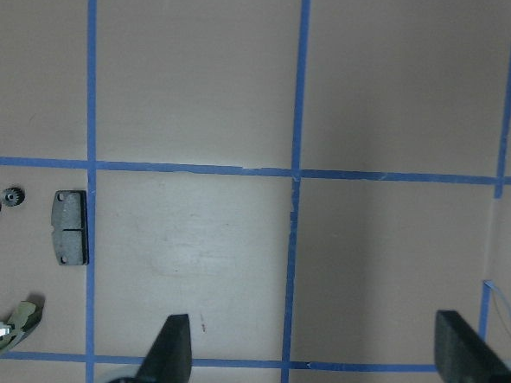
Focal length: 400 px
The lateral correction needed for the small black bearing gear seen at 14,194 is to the left.
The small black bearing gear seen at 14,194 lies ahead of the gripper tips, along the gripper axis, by 30.4 cm.
